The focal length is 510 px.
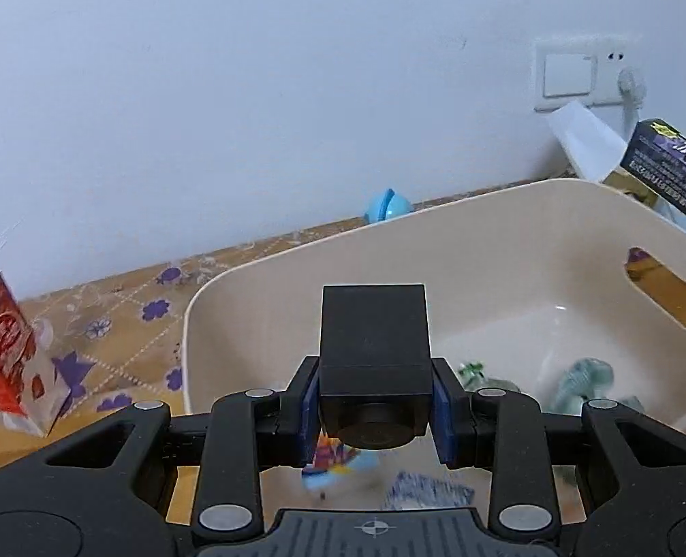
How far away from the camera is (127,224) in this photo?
51.5 centimetres

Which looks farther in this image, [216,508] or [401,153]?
[401,153]

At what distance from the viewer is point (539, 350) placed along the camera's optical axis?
363mm

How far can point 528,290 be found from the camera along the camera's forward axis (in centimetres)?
38.4

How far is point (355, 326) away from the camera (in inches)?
5.67

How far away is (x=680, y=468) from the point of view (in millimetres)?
63

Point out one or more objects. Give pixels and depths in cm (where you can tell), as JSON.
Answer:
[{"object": "blue ball", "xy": [388, 205]}, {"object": "small black box", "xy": [375, 341], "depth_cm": 14.0}, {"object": "bin floor", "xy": [527, 350], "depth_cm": 36.4}]

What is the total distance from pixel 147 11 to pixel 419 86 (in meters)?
0.287

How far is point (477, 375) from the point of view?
0.348m

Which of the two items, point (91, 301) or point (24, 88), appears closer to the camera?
point (24, 88)

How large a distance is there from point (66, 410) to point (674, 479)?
1.424 feet

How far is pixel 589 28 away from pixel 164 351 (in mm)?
578

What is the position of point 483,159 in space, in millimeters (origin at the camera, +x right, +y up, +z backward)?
(163, 138, -567)

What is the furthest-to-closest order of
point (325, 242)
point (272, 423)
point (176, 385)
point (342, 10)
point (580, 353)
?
point (342, 10) → point (176, 385) → point (580, 353) → point (325, 242) → point (272, 423)

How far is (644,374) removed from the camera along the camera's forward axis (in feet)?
1.021

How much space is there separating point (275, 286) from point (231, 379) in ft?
0.209

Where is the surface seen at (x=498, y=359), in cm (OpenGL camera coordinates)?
(11.4, -6.1, -36.2)

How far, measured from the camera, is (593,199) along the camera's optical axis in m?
0.334
